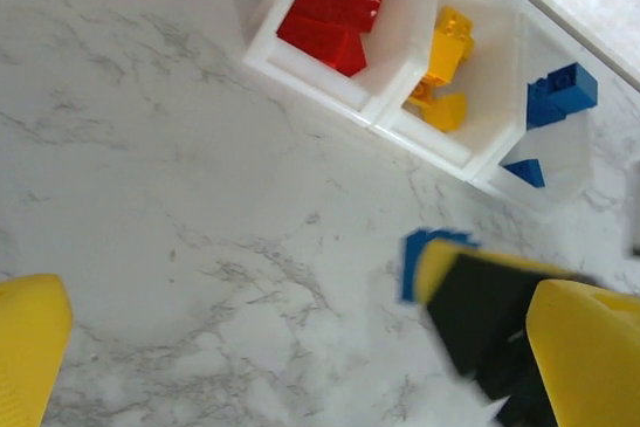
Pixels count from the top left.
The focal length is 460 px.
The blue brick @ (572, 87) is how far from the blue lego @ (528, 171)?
95mm.

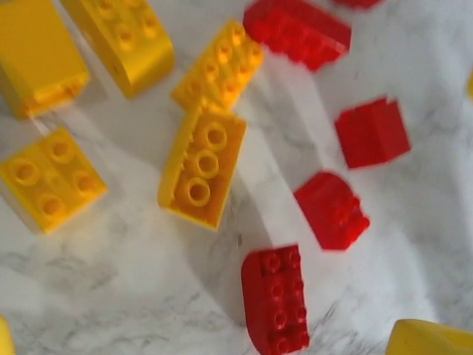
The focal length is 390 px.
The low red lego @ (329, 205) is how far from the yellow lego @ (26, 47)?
190mm.

